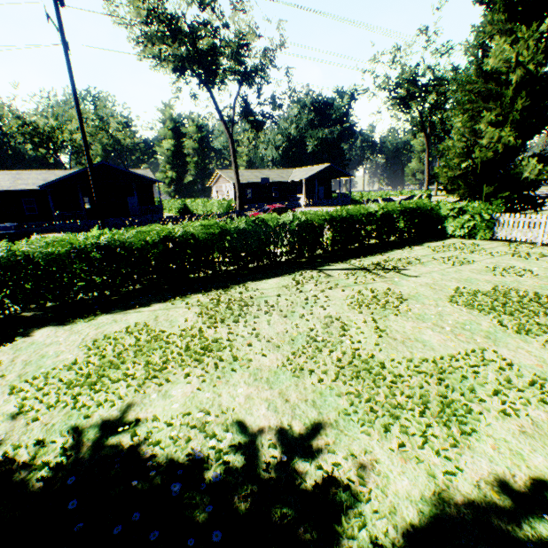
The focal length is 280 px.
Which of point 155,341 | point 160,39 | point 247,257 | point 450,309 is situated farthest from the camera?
point 160,39

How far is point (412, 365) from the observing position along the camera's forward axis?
4.95m

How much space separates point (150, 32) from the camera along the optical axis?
24518mm

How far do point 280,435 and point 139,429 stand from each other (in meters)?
1.93

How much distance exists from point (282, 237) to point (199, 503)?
1021cm

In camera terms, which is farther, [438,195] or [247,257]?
[438,195]

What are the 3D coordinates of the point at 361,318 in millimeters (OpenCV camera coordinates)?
(2078, 1064, 6786)

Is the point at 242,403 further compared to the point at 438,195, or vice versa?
the point at 438,195

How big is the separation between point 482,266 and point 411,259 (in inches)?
93.9

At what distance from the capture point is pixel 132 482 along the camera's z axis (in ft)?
10.3

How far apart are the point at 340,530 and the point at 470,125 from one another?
2356 centimetres

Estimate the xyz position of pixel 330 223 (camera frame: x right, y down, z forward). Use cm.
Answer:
(252, -229, 1271)

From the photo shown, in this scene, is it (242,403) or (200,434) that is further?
(242,403)

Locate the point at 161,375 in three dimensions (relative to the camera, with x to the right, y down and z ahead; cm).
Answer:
(-199, 180, 503)

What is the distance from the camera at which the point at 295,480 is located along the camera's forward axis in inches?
123

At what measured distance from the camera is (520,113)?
17723 millimetres

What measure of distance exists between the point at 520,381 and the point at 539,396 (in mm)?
455

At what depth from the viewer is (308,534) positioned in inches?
104

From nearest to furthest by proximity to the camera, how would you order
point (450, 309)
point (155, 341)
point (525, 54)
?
point (155, 341), point (450, 309), point (525, 54)

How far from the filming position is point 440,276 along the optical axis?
9523mm

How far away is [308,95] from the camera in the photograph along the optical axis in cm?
6155

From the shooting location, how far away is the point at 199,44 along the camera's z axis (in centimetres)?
2930

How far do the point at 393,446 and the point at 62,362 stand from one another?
6.03 meters
